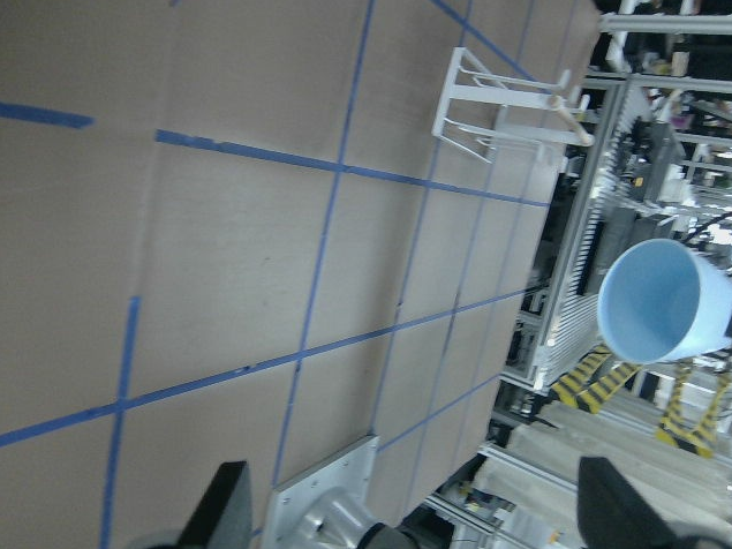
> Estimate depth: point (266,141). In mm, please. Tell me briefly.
About 541 millimetres.
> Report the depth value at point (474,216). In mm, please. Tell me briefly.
1038 millimetres or so.
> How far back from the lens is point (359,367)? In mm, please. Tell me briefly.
821 millimetres.
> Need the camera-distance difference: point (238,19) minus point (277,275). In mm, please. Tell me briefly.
Close to -135 millimetres.
